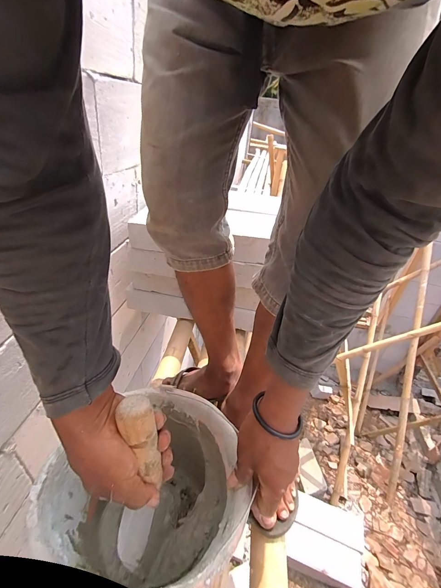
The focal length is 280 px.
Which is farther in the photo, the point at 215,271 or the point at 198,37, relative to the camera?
the point at 215,271

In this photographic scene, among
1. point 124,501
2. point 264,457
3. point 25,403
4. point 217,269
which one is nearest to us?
point 124,501

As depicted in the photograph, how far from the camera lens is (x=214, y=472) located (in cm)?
40.6

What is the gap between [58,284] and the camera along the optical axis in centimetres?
21.2

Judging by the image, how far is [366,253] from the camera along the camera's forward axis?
9.31 inches

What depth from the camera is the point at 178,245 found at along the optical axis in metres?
0.454

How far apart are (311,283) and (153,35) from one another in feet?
1.207

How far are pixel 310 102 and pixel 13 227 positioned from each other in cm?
33.7

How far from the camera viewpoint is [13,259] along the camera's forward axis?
0.194 meters

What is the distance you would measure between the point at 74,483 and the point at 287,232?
1.486 ft

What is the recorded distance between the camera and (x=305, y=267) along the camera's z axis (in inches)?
10.78

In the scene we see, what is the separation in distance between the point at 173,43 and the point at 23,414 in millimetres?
701

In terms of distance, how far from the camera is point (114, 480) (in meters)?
0.240

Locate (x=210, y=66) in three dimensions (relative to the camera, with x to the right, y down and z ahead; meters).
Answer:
(-0.012, -0.282, 0.348)

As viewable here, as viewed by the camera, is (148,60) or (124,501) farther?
(148,60)

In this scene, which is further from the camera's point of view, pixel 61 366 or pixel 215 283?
pixel 215 283

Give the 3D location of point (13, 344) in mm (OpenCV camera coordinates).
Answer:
(-382, 92, 515)

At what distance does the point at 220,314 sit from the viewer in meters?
0.539

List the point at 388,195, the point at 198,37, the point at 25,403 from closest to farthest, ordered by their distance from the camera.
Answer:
the point at 388,195
the point at 198,37
the point at 25,403

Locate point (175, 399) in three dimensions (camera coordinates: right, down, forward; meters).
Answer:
(-0.071, 0.167, 0.442)

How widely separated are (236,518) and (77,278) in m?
0.299

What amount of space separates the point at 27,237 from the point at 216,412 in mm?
323

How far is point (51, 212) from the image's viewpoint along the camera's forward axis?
0.659 feet
